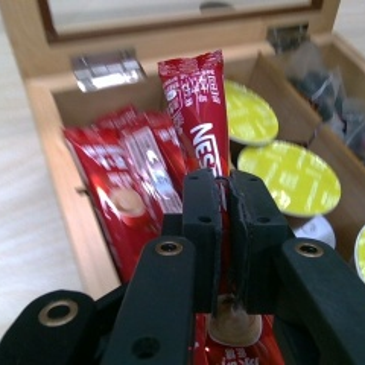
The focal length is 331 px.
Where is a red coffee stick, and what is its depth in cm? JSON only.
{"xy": [198, 107], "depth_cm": 11.0}
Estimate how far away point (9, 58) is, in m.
0.298
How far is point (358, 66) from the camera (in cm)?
23.5
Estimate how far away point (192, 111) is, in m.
0.110
